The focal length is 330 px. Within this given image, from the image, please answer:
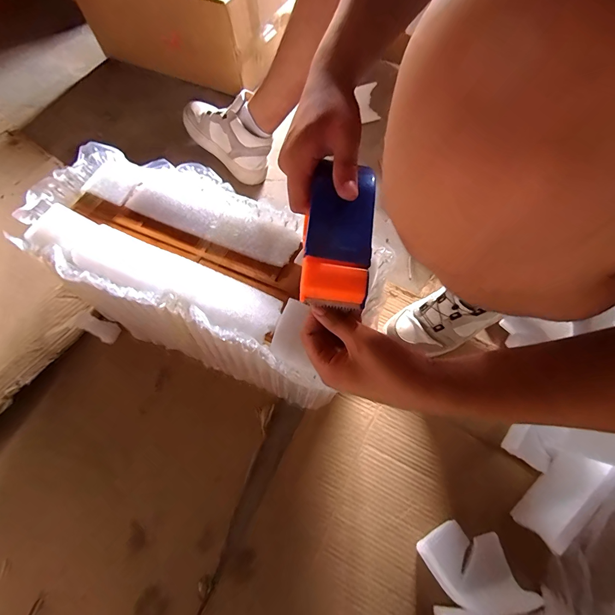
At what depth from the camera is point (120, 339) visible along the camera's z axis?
2.066ft

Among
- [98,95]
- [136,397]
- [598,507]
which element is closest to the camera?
[598,507]

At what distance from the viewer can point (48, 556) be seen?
0.502 metres

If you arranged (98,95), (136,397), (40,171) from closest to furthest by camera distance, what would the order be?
(136,397)
(40,171)
(98,95)

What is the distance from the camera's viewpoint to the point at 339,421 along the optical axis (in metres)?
0.580

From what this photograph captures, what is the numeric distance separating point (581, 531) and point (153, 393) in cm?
69.5

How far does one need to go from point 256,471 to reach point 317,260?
1.370ft

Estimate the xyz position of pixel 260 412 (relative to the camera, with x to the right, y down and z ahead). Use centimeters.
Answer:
(-8.2, 18.4, 57.8)

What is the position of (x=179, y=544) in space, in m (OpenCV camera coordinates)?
(-0.196, 0.363, 0.504)

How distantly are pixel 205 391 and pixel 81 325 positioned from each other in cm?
26.5

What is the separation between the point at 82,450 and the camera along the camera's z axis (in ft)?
1.838

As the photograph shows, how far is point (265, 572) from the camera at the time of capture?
486mm

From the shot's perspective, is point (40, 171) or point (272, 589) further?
point (40, 171)

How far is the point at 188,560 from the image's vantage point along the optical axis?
1.610 feet

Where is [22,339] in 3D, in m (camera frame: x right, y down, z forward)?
(-0.501, 0.056, 0.577)

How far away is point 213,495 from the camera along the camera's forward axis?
0.563 m

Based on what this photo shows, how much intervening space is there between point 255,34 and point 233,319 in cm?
86.0

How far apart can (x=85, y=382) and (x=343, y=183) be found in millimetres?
577

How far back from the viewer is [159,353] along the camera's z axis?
2.052 ft

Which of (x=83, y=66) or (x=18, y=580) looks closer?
(x=18, y=580)

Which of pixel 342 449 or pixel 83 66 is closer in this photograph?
pixel 342 449

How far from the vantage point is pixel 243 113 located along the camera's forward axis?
704 mm

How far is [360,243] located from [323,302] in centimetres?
6.4
